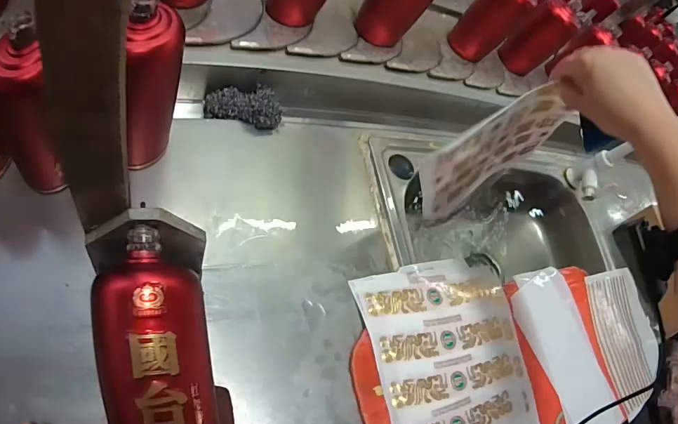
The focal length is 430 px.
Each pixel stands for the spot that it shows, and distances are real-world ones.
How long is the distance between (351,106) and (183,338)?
0.423 meters

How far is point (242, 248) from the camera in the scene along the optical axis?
0.431 meters

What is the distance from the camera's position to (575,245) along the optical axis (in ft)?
2.316

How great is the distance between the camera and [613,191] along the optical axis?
0.625m

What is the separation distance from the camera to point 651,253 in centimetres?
27.7

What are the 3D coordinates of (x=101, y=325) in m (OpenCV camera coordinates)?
(-0.159, 0.069, 0.246)

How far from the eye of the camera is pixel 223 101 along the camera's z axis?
1.615ft

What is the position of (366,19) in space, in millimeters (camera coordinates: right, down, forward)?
(31, -277, 581)

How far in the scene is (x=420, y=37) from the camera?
0.664 meters

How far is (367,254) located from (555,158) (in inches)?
18.21

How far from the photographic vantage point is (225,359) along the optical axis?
374 mm

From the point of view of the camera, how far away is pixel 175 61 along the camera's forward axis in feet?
1.114

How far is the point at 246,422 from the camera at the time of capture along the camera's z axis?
354mm

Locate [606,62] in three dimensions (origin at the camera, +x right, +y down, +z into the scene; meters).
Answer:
(0.224, -0.136, 0.307)
